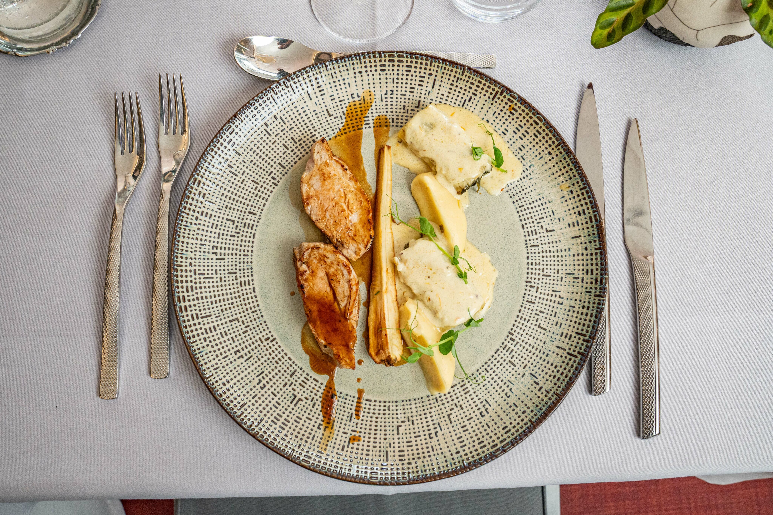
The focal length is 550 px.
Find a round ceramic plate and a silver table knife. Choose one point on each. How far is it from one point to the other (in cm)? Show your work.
Round ceramic plate: at (273, 317), depth: about 38.0 cm
Silver table knife: at (641, 276), depth: about 39.0 cm
Offset across the image: about 26.3 cm
Depth offset = 39.0 - 38.0 = 1.0 cm
Straight-line distance = sqrt(offset across the image^2 + depth offset^2) = sqrt(26.3^2 + 1.0^2) = 26.3 cm
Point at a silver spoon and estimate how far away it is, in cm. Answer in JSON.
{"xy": [303, 56], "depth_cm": 39.2}
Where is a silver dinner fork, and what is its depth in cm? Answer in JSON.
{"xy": [113, 275], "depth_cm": 37.4}
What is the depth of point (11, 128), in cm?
38.8
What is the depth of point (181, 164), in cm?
38.5
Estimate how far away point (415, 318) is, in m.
0.381
